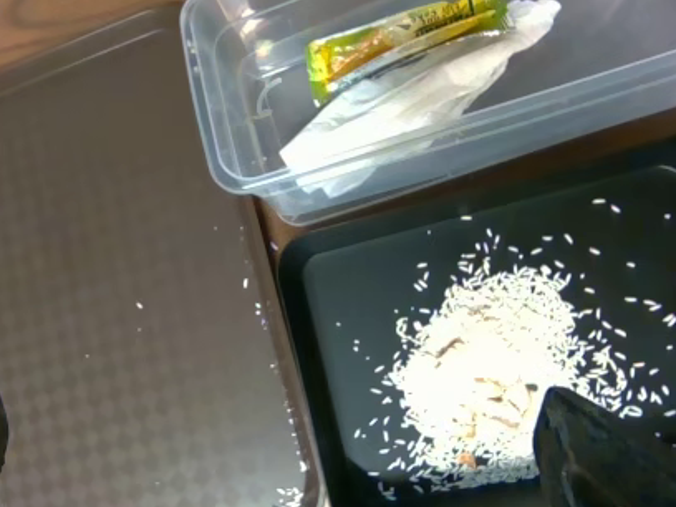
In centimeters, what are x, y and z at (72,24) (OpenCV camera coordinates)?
(-22.7, -19.7, 42.6)

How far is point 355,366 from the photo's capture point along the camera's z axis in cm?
36.8

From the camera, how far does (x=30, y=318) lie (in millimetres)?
396

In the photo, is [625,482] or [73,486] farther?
[73,486]

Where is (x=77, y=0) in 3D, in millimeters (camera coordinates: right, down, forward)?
(-224, -218, 428)

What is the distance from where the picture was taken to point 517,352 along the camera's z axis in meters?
0.36

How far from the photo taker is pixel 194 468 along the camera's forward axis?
369 millimetres

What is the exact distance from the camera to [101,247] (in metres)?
0.40

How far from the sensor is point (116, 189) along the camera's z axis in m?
0.40

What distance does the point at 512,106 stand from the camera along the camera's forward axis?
0.27 meters

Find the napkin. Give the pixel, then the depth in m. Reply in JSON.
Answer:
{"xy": [403, 98], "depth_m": 0.358}

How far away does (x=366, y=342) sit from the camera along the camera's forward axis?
369mm

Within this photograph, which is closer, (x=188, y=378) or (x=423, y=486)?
(x=423, y=486)

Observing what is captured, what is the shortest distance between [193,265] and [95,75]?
0.603 feet

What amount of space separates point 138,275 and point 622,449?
36.6 cm

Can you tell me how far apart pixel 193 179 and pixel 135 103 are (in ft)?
0.27

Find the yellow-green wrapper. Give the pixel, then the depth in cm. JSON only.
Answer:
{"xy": [403, 37], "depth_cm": 36.4}

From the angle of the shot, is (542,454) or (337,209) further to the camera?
(337,209)

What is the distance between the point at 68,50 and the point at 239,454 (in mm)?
351
